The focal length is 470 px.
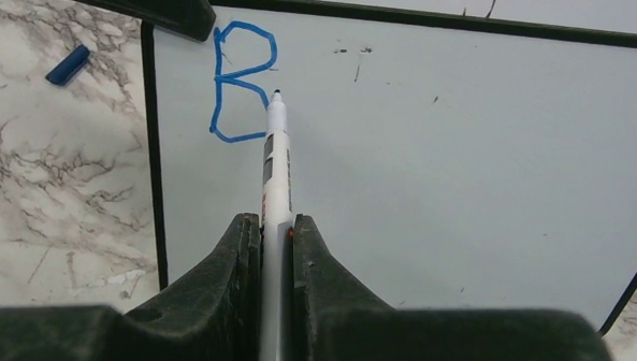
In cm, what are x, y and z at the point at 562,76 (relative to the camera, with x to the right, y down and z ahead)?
(11.6, -5.0, 22.4)

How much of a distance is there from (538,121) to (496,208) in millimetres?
55

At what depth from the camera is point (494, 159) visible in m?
0.248

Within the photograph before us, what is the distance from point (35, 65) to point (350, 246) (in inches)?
12.15

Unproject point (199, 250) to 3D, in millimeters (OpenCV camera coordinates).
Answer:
(-71, 42, 275)

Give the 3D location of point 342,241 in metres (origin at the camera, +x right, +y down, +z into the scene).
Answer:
(0.014, 0.036, 0.279)

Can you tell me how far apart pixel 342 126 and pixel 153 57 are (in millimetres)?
96

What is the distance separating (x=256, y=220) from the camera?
0.443ft

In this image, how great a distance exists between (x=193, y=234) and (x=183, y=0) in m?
0.134

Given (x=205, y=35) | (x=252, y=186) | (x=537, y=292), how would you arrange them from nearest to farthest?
(x=205, y=35) → (x=252, y=186) → (x=537, y=292)

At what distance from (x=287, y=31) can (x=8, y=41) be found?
1.028ft

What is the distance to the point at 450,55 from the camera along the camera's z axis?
0.216 m

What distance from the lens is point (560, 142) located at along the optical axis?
244 millimetres

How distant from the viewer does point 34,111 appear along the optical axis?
0.363 metres

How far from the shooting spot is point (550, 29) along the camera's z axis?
0.213 meters

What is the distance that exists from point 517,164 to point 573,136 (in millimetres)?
30

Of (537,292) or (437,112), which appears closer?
(437,112)

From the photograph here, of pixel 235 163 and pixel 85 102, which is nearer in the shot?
pixel 235 163

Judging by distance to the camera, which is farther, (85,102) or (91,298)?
(85,102)

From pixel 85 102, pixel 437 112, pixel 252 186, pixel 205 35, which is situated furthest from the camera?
pixel 85 102

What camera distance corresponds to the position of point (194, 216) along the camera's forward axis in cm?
26.2

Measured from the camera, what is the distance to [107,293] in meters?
0.322

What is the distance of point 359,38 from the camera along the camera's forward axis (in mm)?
210
